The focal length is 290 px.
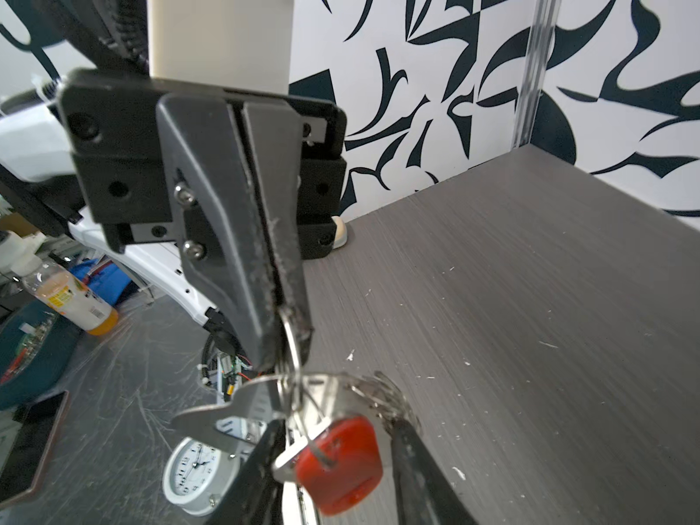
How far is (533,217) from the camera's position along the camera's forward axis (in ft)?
1.99

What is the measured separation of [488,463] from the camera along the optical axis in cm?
35.7

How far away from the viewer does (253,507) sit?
0.06 m

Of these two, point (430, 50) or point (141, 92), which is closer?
point (141, 92)

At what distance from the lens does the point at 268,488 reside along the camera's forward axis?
0.227 ft

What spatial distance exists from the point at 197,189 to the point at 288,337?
0.05m

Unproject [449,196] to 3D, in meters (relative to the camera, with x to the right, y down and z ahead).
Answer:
(0.235, -0.146, 0.708)

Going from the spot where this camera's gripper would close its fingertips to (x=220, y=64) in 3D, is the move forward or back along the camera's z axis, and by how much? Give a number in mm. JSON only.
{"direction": "forward", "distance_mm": 21}

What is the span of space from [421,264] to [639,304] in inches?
12.75

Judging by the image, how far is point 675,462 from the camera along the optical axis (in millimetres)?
327

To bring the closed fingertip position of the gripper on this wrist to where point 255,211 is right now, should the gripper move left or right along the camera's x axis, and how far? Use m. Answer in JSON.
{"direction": "left", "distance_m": 0.024}

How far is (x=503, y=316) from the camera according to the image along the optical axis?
0.48 metres

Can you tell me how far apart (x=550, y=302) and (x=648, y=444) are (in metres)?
0.19

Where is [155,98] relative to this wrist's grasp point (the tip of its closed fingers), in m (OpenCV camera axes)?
(-0.061, -0.103, 0.003)

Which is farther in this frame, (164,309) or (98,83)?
(164,309)

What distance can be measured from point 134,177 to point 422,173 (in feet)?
2.52

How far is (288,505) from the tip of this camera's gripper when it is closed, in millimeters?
236

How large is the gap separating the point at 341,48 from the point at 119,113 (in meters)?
0.59

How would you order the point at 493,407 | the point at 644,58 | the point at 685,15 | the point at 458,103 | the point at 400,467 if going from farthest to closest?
the point at 458,103 > the point at 644,58 > the point at 685,15 > the point at 493,407 > the point at 400,467

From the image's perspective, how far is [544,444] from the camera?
35.9 cm

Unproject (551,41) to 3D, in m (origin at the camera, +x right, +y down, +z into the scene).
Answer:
(0.440, -0.453, 0.665)

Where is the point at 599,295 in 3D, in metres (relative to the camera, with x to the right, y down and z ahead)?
(0.386, 0.049, 0.468)

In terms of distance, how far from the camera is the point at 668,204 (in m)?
0.56

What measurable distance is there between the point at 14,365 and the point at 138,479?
1.509ft

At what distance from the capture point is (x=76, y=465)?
17.74 inches

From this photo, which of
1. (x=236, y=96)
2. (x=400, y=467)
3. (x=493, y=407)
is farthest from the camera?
(x=493, y=407)

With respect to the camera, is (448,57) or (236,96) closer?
(236,96)
